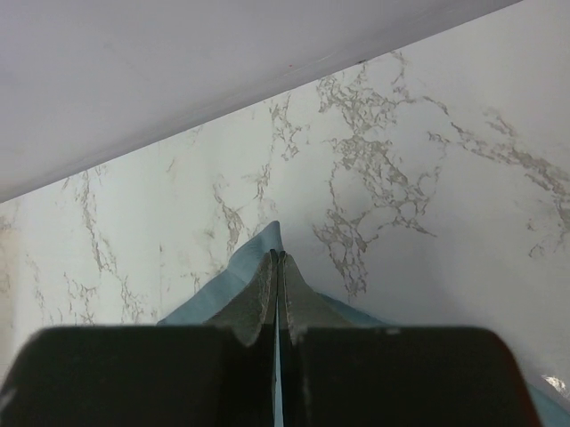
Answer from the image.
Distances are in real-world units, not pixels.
Q: how far is it the spot at pixel 150,245 to the spot at pixel 351,251
Tell me briefly.
A: ~6.5in
Q: how far is it the spot at pixel 121,281 to the spot at pixel 365,277
Tell me briefly.
A: ~8.1in
Q: how far is it the spot at pixel 199,180 to the spot at pixel 437,116
Tell me briefly.
A: ~6.6in
Q: Find which of the spot at pixel 199,180 and the spot at pixel 365,277 lies farther from the camera. Tell me briefly.
A: It would be the spot at pixel 199,180.
Q: Work out which of the spot at pixel 121,281 and the spot at pixel 351,251 is closer to the camera. Tell me briefly.
A: The spot at pixel 351,251, it seems.
